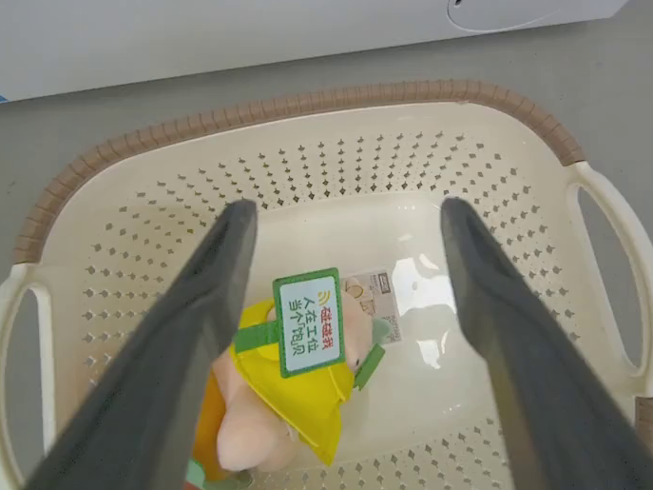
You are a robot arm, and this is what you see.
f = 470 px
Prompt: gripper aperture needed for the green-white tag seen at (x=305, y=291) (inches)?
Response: 1.3 in

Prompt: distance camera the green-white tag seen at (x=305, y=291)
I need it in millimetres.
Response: Close to 243 mm.

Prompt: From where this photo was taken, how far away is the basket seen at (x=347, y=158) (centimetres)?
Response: Roughly 30.5 cm.

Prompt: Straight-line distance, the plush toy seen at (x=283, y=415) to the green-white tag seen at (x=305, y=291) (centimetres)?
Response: The distance is about 6.7 cm.

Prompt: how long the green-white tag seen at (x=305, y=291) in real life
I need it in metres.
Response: That's around 0.050 m.

